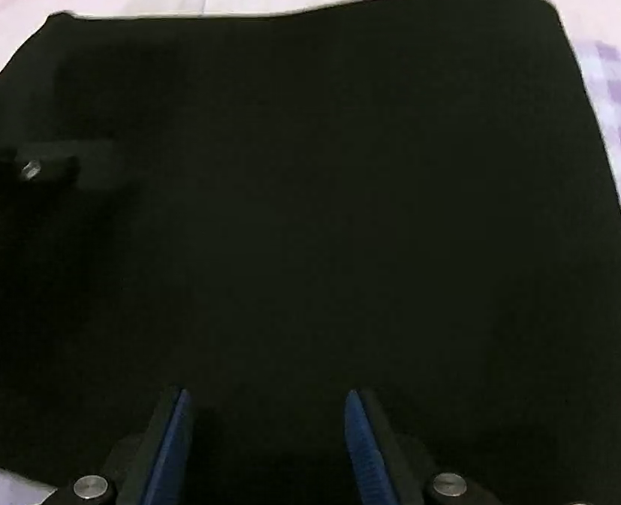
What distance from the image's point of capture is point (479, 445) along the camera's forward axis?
0.352ft

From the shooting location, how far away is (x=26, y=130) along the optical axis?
19.0 centimetres

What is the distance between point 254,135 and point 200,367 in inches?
3.19

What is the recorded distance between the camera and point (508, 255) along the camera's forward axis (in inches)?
4.81

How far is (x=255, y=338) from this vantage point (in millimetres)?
131

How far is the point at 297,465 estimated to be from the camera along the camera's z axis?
0.117m

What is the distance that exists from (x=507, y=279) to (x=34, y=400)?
16.2cm

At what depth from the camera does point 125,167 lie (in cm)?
16.8

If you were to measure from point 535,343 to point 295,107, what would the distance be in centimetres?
10.9

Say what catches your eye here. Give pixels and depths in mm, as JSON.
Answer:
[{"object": "black pants", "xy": [306, 235], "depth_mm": 140}]

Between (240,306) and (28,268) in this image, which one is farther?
(28,268)

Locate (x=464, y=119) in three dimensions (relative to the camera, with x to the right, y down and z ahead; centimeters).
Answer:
(5.0, -4.3, 13.9)

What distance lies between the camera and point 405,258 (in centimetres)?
13.0

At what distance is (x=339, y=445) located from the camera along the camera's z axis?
11.6 centimetres

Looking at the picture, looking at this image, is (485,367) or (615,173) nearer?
(485,367)

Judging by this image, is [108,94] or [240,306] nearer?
[240,306]

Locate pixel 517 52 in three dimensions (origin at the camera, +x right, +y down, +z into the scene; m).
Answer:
(0.075, -0.071, 0.142)
